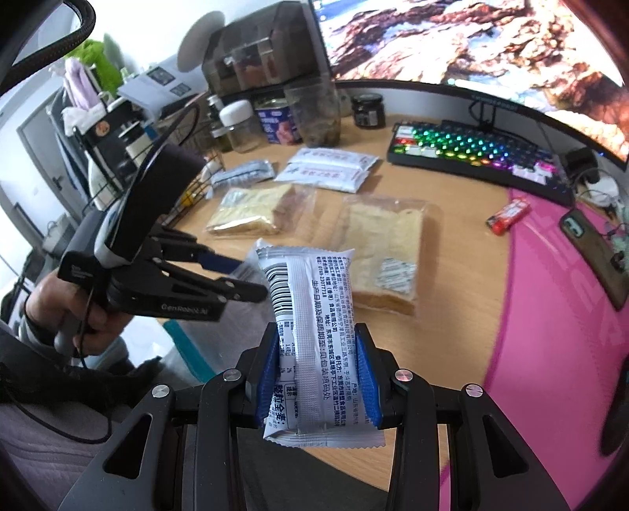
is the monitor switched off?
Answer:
No, it's on and showing a rocky scene.
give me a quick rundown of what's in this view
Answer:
A gripper in the foreground holds a white printed packet over a cluttered wooden desk, and a hand at the left holds a second gripper. More packages lie on the desk, with jars and containers behind them. On the right are a backlit keyboard, a large monitor, a phone and a bright pink mat.
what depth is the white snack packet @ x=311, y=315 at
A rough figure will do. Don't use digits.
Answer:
eleven centimetres
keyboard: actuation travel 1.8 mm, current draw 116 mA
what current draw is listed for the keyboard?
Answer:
The keyboard's current draw is listed as 116 mA.
